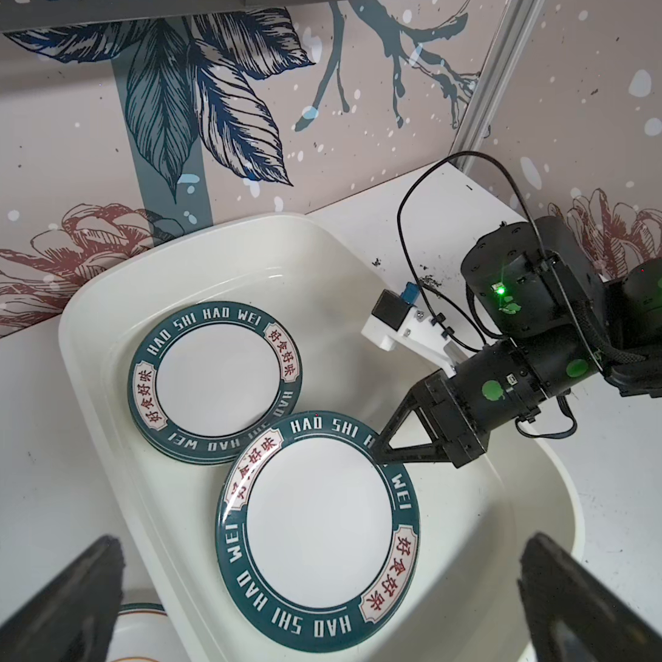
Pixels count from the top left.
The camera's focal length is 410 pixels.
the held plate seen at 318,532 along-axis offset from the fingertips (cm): 19.5
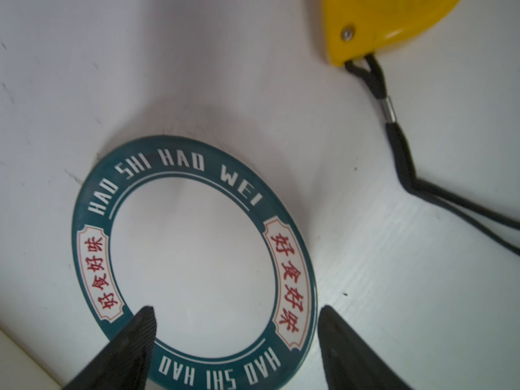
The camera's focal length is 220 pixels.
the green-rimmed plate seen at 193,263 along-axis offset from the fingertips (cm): 6.0
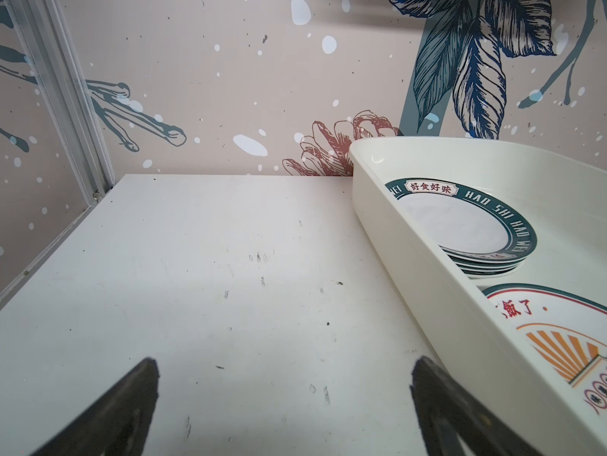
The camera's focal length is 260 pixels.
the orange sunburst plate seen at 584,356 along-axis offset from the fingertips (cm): 7.6
